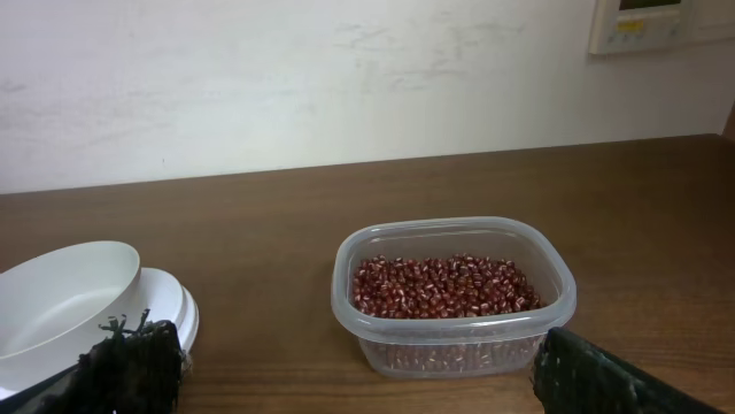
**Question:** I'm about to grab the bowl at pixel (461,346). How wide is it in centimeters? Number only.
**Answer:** 15.4

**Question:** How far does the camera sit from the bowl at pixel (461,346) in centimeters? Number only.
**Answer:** 23.6

